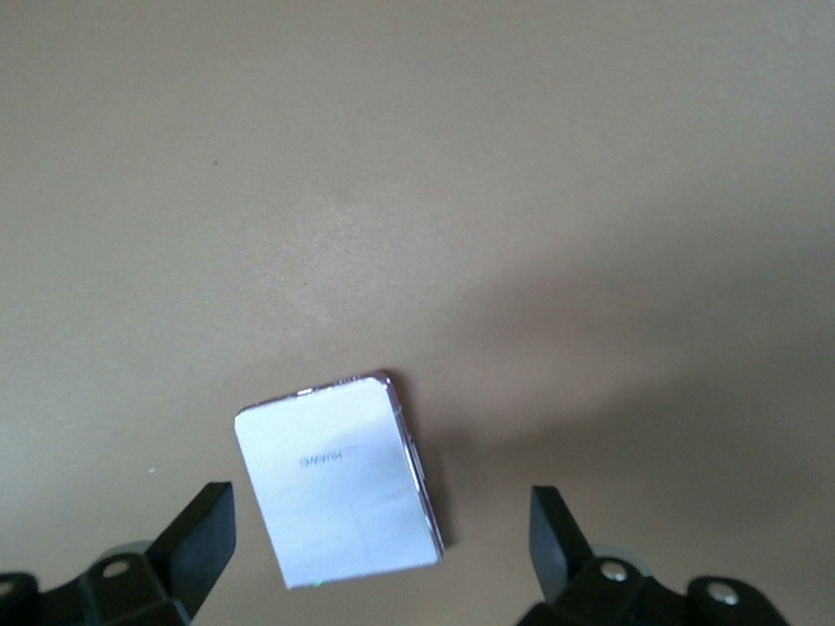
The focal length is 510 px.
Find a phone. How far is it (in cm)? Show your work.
Location: (332, 462)
Edges: (310, 389), (365, 575)
Size in pixels = sqrt((365 - 310)^2 + (575 - 389)^2) = 194 px
Physical size: about 8.5 cm
Depth = focal length * physical size / size in pixels = 510 * 8.5 / 194 = 22.3 cm
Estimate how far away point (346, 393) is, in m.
0.21
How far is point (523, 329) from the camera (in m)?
0.22
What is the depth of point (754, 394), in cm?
20.3
